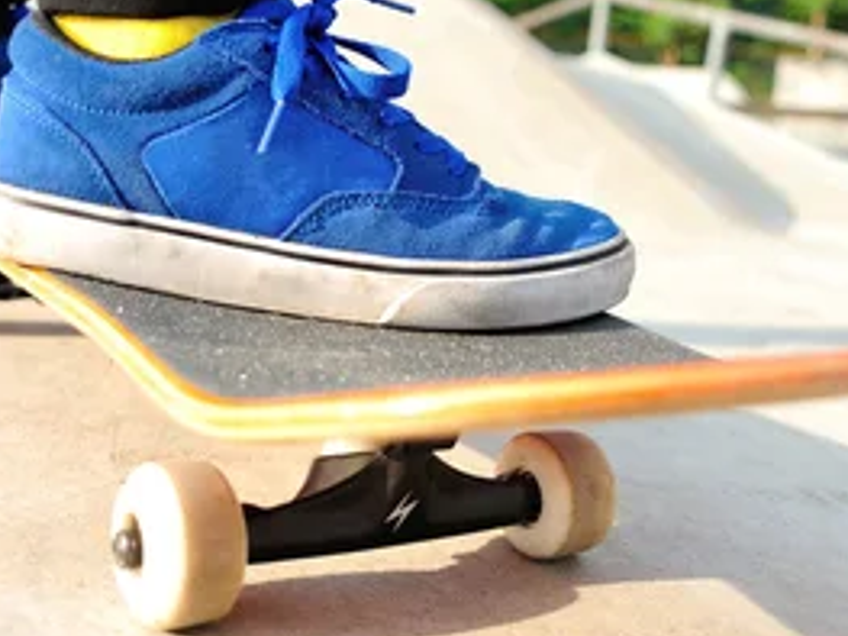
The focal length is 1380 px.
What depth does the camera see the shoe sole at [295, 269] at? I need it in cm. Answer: 57 centimeters.
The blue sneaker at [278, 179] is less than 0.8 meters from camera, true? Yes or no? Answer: Yes.
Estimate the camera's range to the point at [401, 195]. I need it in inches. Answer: 23 inches.
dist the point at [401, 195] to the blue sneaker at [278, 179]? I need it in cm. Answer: 5 centimeters.
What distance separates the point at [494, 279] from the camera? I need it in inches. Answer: 22 inches.
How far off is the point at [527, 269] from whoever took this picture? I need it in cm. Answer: 56 centimeters.
